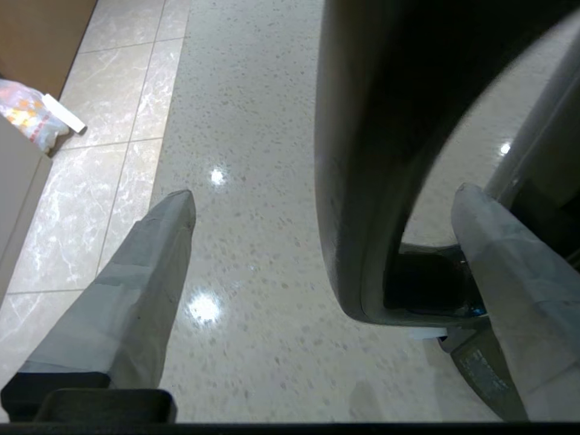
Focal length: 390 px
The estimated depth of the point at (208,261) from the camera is 0.27 m.
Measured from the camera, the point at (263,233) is 0.27 m away.
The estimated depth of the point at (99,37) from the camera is 2.11 m.
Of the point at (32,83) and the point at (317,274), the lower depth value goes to the point at (317,274).
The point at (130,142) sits 1.68 m from the camera.
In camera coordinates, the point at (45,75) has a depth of 1.88 m.
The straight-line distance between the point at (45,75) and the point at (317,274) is 2.14 m.
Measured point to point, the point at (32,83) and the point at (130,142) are 0.59 m apart.
